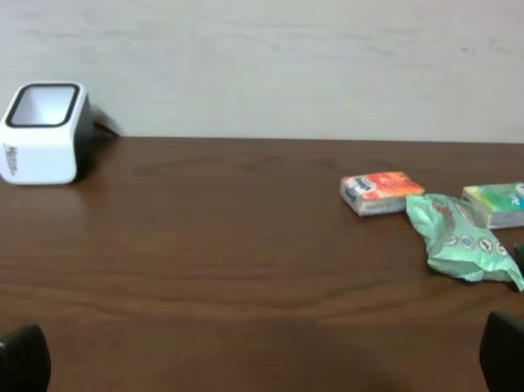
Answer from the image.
Input: Moving from the scanner to the orange packet at (380, 191), does the horizontal pixel coordinate increase?
Output: yes
Input: In a horizontally flipped copy of this photo, which side of the green packet at (469, 242) would the scanner be on: left or right?
Output: right
Input: Would nudging the camera rightward bring the orange packet at (380, 191) closer to the middle of the view?
Output: yes
Input: The green packet at (469, 242) would vanish from the frame earliest under a pan in which direction, right or left?
Output: left
